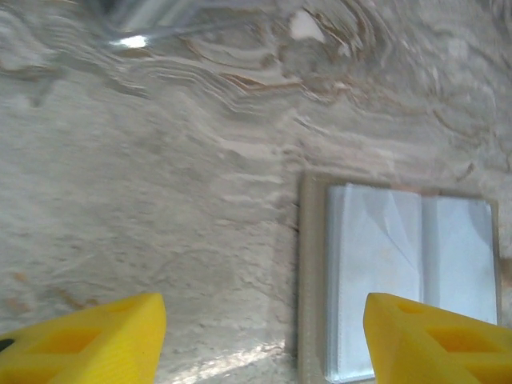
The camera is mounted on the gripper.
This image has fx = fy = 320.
How far left/right must the TCP travel to sit in line with the card holder @ (x=399, y=271)?
a) left by 7.6 centimeters
b) right by 7.6 centimeters
b)
How much distance separates the camera from the card holder @ (x=399, y=271)?
a) 17.4 centimeters
b) 7.6 centimeters
c) 11.5 centimeters
d) 5.0 centimeters
a)
